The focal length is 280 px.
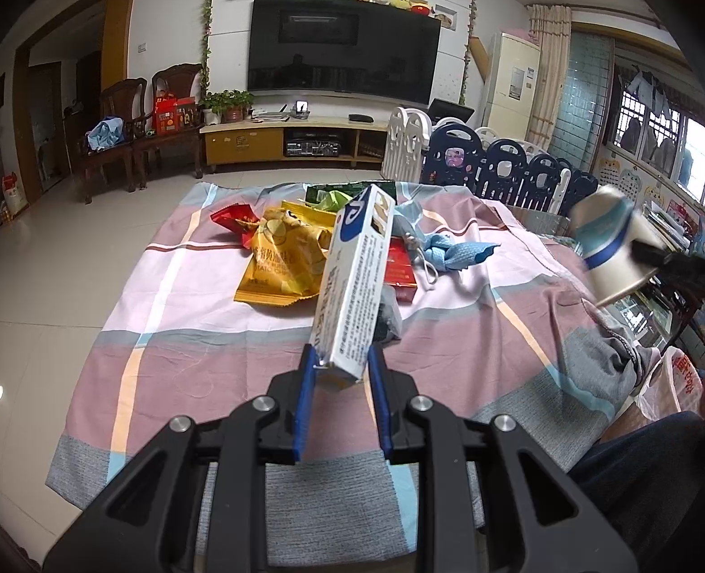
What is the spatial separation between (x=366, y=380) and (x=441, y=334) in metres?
0.093

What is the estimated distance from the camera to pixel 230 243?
34.1cm

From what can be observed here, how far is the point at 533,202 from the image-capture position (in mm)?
1605

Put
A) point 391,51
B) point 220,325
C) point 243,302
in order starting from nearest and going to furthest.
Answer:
point 220,325 < point 243,302 < point 391,51

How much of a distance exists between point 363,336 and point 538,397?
0.212m

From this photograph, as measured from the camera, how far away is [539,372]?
0.230 m

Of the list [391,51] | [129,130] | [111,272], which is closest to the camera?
[111,272]

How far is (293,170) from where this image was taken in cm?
198.9

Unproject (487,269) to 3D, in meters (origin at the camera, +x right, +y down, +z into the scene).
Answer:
(0.184, -0.023, 0.345)

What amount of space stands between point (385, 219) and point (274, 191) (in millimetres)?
364

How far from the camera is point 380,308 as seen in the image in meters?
0.225

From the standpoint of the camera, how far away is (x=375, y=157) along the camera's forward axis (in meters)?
2.141

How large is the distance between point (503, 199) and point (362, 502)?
1879 mm

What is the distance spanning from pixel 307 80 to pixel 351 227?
8.196ft

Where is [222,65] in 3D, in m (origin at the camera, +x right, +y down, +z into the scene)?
(-1.095, -1.902, 1.610)

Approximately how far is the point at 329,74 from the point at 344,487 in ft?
8.686

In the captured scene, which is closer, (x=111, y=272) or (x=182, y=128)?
(x=111, y=272)

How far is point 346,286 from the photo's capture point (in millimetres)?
126

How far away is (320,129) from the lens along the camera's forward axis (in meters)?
1.932

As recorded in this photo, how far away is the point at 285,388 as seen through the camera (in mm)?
85

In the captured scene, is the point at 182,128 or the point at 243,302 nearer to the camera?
the point at 243,302

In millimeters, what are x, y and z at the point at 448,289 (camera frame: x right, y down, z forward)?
(113, 4, 314)

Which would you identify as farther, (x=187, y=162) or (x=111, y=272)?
(x=187, y=162)
